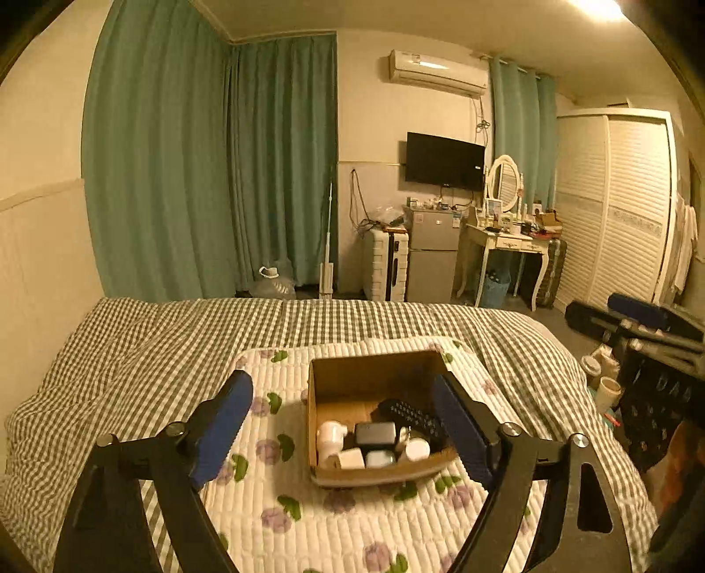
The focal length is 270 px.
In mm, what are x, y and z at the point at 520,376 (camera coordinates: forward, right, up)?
(472, 378, -159)

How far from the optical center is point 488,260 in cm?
213.0

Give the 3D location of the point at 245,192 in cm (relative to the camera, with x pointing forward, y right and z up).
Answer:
(210.6, -83.4, 94.0)

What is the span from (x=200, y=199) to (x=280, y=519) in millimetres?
1819

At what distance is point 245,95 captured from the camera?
1728mm

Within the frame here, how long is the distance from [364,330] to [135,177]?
1.21 m

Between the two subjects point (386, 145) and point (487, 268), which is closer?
point (386, 145)

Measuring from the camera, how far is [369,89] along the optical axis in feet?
5.74

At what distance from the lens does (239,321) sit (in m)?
0.66

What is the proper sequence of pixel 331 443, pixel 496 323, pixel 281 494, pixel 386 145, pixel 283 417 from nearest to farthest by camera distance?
pixel 281 494
pixel 331 443
pixel 283 417
pixel 496 323
pixel 386 145

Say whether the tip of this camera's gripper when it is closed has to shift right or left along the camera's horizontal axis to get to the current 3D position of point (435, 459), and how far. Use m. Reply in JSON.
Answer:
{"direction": "right", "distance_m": 0.123}

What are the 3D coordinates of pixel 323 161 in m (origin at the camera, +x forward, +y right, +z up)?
(2.077, -0.162, 1.177)

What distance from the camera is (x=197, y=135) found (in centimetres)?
134.6

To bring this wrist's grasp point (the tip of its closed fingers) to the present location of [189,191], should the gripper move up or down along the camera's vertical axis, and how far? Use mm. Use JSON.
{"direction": "up", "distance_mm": 704}

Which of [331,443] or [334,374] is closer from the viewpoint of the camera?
[331,443]

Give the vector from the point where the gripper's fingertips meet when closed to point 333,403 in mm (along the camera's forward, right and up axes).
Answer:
(340, -15, -151)

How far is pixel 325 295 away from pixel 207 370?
185.5cm

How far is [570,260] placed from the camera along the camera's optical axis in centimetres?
181.5

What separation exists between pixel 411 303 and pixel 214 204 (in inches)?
67.55

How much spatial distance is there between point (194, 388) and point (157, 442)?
1.442ft

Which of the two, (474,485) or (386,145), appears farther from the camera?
(386,145)

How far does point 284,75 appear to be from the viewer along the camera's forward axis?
5.549 feet

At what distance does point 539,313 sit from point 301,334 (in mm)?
2375

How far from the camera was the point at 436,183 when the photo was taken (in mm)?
2037

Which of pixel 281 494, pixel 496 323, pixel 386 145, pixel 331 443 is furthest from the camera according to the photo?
pixel 386 145

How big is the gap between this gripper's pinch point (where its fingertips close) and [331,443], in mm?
302

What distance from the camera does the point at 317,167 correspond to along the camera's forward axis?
6.812ft
